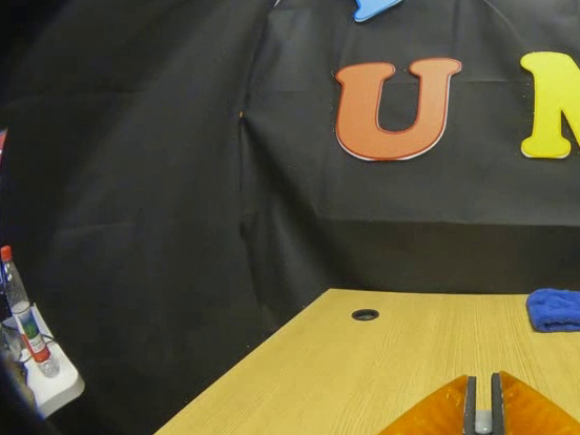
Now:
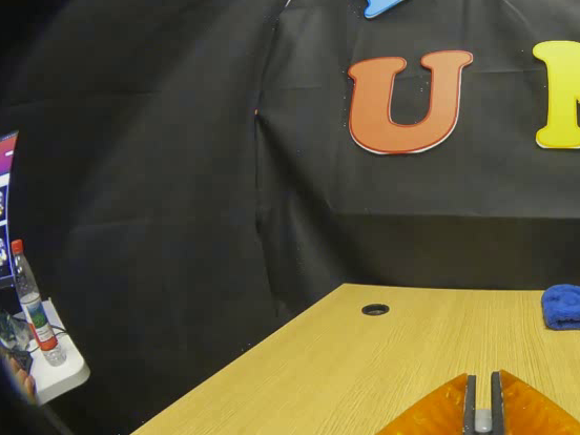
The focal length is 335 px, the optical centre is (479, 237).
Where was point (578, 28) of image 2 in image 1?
[565, 40]
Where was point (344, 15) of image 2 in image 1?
[333, 17]
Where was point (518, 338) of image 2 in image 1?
[508, 341]
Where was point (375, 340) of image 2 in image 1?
[369, 345]
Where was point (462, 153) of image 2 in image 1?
[449, 161]
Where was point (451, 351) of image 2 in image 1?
[444, 354]
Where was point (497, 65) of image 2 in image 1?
[485, 74]
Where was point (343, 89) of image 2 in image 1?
[330, 94]
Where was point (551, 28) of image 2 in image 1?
[539, 39]
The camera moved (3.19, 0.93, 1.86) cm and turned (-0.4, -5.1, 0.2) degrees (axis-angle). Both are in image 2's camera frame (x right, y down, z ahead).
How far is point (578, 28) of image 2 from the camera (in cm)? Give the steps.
In image 1: (565, 40)
Lens distortion: too large to triangulate
Depth ≈ 62.4 cm
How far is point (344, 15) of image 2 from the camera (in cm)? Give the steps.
In image 1: (333, 17)
Lens distortion: too large to triangulate
Depth ≈ 69.8 cm
